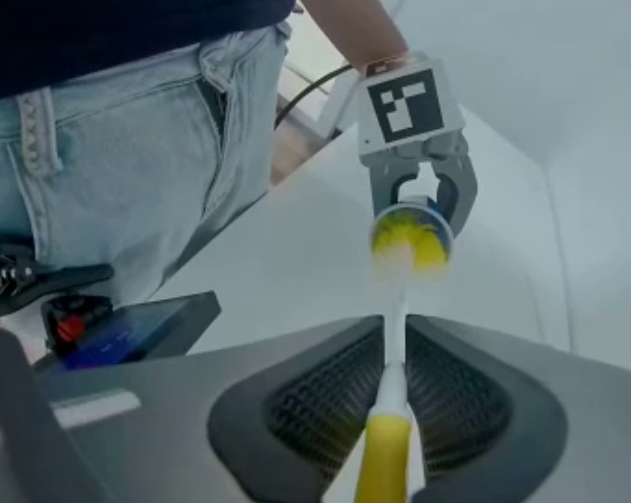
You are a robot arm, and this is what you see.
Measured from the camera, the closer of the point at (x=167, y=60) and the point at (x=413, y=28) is the point at (x=167, y=60).
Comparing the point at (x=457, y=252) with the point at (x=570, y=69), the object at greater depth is the point at (x=570, y=69).
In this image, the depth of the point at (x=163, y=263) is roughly 11 in.
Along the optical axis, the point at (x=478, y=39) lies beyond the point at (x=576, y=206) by 11 in.
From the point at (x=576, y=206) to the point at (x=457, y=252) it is 19 in.
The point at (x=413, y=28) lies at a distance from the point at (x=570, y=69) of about 30 in.
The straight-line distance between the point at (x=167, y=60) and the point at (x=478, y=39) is 51 in.
